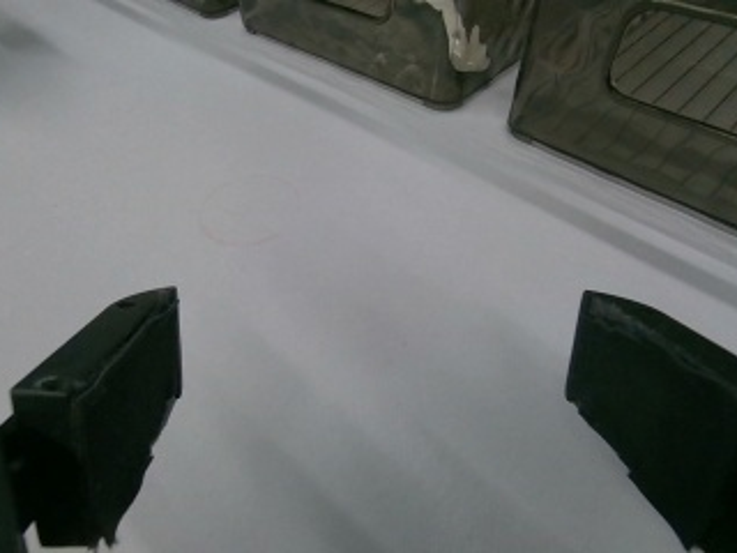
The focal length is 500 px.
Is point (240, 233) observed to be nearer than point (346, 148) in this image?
Yes

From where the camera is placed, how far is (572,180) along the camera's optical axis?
194mm

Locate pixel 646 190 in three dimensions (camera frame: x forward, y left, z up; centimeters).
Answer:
(19.0, -10.0, 3.1)

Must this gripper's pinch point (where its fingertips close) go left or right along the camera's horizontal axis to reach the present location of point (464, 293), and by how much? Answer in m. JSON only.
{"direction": "right", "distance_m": 0.031}

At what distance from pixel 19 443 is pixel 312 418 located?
3.31 inches

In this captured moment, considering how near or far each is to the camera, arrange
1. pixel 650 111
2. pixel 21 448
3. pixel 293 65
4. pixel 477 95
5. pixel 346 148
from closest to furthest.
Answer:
pixel 21 448 → pixel 650 111 → pixel 346 148 → pixel 477 95 → pixel 293 65

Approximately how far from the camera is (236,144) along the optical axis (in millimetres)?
218

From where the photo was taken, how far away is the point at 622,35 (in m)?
0.165

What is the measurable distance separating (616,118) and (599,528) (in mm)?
134

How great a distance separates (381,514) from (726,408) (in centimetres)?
7.8

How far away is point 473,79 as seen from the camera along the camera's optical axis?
0.229m

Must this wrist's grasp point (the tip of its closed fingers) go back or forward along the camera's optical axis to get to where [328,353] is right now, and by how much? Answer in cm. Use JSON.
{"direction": "forward", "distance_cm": 3.5}

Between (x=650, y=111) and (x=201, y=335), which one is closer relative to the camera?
(x=201, y=335)

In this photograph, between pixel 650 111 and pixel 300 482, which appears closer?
pixel 300 482

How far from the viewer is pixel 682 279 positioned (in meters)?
0.163

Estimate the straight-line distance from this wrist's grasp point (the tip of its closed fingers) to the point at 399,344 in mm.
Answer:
41

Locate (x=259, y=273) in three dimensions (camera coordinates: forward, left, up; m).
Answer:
(0.169, 0.038, 0.001)

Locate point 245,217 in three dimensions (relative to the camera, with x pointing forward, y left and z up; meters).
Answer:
(0.187, 0.047, 0.022)

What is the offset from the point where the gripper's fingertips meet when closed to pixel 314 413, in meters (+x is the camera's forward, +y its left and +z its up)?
(0.023, 0.014, -0.031)

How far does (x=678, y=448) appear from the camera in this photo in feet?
0.242

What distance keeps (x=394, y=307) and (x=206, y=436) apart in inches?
2.65

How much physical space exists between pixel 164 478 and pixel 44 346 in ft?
0.212

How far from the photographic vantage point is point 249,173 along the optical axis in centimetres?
20.4

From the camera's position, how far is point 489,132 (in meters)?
0.216

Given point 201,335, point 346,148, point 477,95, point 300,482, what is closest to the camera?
point 300,482

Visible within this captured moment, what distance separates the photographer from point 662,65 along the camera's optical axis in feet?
0.818

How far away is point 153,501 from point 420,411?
7.2cm
